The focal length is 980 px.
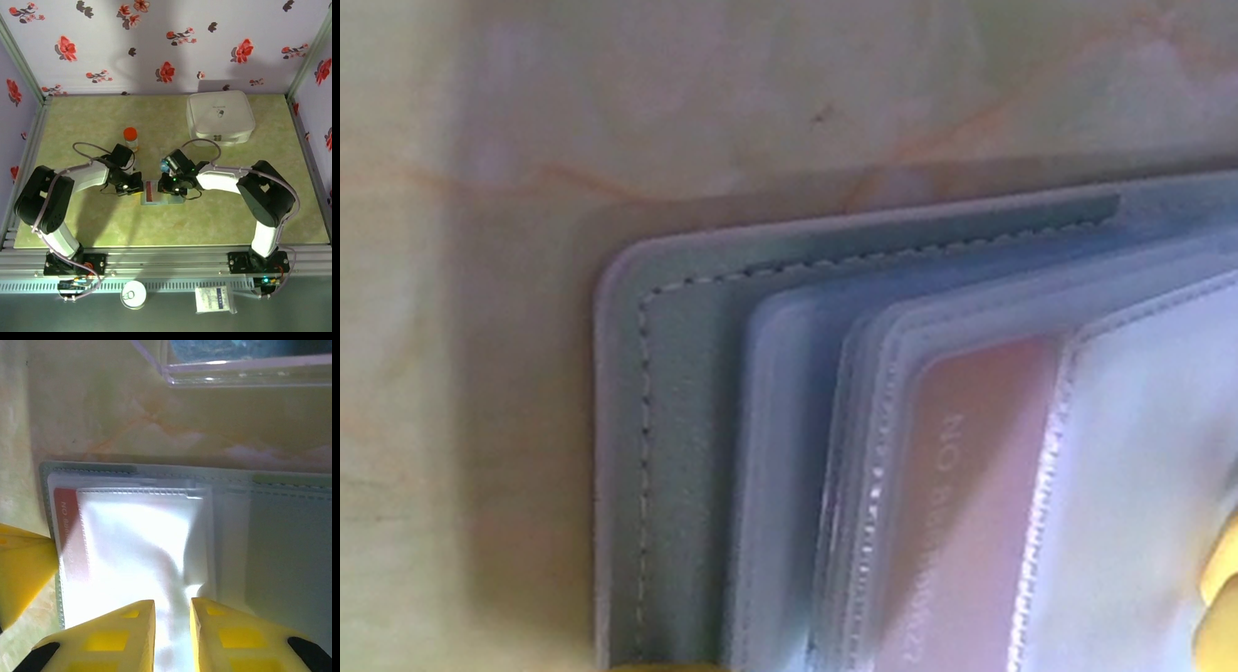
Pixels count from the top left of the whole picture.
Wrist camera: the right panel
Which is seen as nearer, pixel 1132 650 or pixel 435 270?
pixel 435 270

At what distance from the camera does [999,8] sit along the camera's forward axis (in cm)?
9.2

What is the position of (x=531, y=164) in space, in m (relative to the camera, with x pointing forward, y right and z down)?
(0.070, -0.019, -0.013)

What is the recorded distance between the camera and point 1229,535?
13.5 cm

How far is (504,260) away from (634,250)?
11 millimetres

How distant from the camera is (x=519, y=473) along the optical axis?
0.08m

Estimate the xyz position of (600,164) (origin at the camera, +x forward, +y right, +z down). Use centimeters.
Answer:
(7.4, -1.5, -1.3)

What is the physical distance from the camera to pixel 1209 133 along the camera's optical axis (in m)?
0.12

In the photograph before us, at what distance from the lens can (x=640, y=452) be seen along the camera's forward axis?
8.4cm

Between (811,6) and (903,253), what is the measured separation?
0.082 ft

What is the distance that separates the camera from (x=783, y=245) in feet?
0.28

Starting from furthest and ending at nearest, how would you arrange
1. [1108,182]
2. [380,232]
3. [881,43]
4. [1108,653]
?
[1108,653], [1108,182], [881,43], [380,232]

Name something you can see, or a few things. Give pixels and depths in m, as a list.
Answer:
- red credit card [980,535]: 0.101 m

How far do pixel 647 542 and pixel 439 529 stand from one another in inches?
0.75

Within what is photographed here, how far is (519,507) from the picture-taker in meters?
0.08

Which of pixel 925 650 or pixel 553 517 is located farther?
pixel 925 650

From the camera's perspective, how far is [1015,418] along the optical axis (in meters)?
0.10

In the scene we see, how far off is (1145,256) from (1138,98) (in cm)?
1.7
